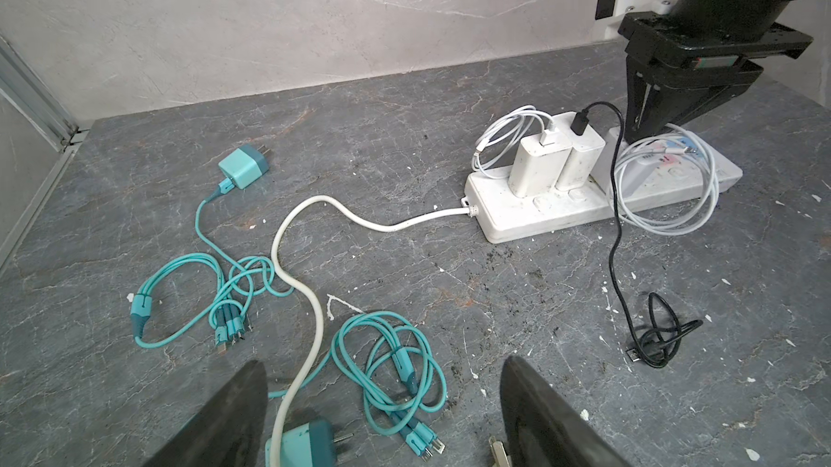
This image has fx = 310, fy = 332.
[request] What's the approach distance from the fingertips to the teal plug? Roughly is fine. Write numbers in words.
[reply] Six centimetres.
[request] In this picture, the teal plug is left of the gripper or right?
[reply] Left.
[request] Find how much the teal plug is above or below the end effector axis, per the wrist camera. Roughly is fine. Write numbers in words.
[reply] Fifteen centimetres down.
